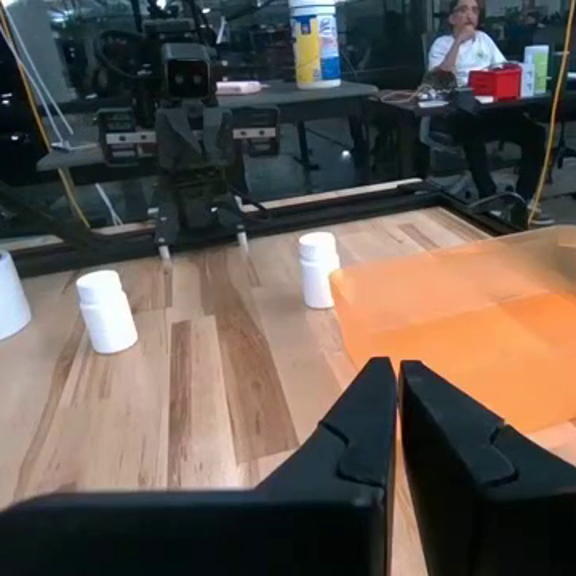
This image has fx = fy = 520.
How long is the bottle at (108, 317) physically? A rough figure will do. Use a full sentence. Taking its longest dimension, the bottle at (108, 317) measures about 7 centimeters.
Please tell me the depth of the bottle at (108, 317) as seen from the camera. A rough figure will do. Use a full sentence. The distance between the camera and the bottle at (108, 317) comes out to 48 centimeters.
